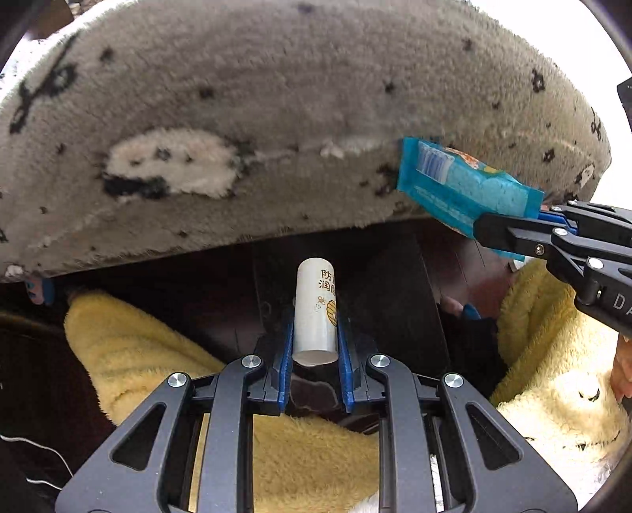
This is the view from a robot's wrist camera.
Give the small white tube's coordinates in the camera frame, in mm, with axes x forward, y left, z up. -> (104, 1, -24)
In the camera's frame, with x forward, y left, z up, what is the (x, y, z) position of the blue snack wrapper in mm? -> (108, -76, 36)
